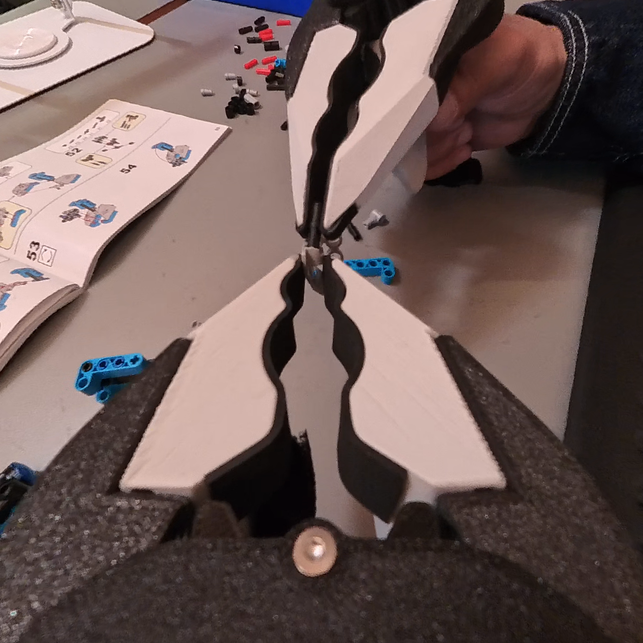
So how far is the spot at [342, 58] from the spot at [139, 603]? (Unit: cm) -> 17.9
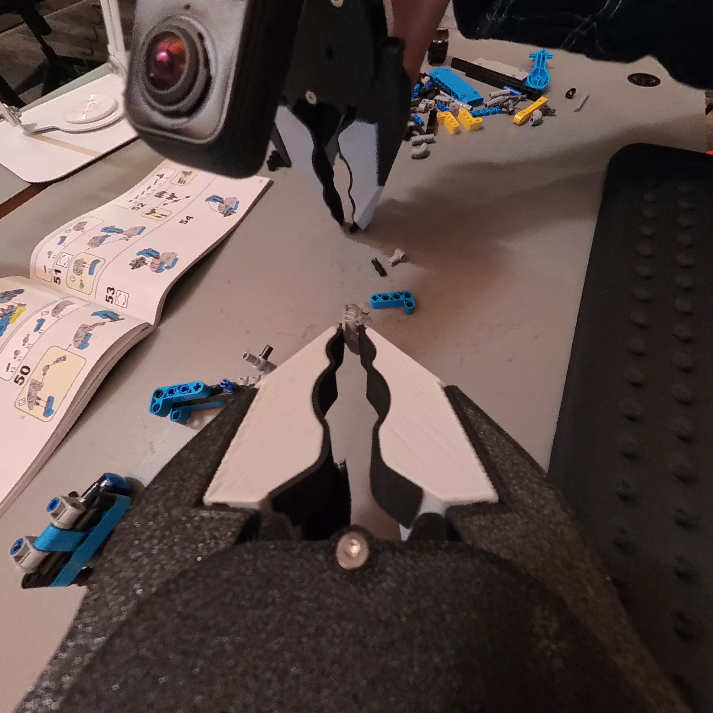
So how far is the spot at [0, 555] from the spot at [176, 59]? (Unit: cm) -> 24.4
